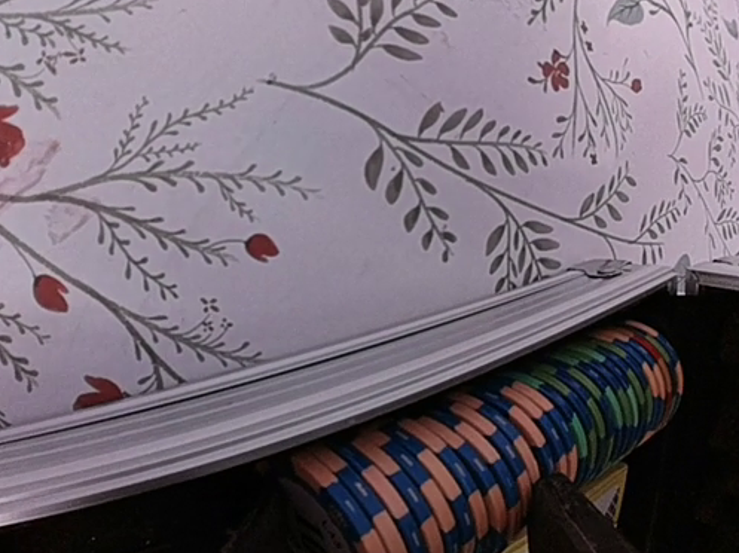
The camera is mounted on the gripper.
I want the depth gap: how far behind the spot at (12, 287) is the spot at (692, 382)? Tell me briefly.
Relative to the spot at (12, 287), the spot at (692, 382) is further back by 0.054 m.

Tell me the distance between the spot at (301, 98) and the spot at (692, 382). Tell me briefly.
Measured point to point, the spot at (301, 98) and the spot at (692, 382) are 0.139 m apart.

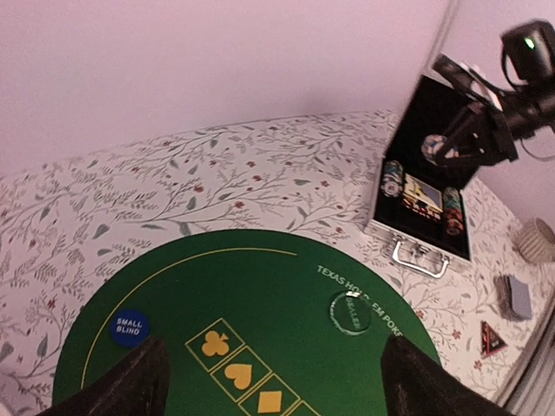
I want the depth gap: how far behind the spot at (67, 301) is the spot at (453, 221)? Tell me briefly.
Relative to the spot at (67, 301), the spot at (453, 221) is further back by 0.186 m.

Tell me the distance between the spot at (67, 301) and the spot at (112, 151). Tell me briefly.
Measured point to point, the spot at (67, 301) and the spot at (112, 151) are 0.310 m apart.

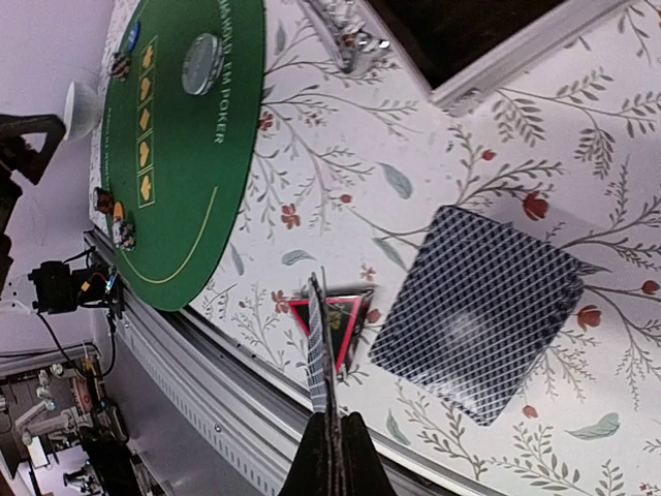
I want the depth gap: how far behind the spot at (441, 117) is the spot at (364, 241)? Tell me briefly.
Relative to the spot at (441, 117), the spot at (364, 241) is further back by 0.038 m.

Tell me the distance between the spot at (214, 135) and the spot at (418, 164). Tell me briefly.
Measured point to point, the spot at (214, 135) and the spot at (418, 164) are 0.190 m apart.

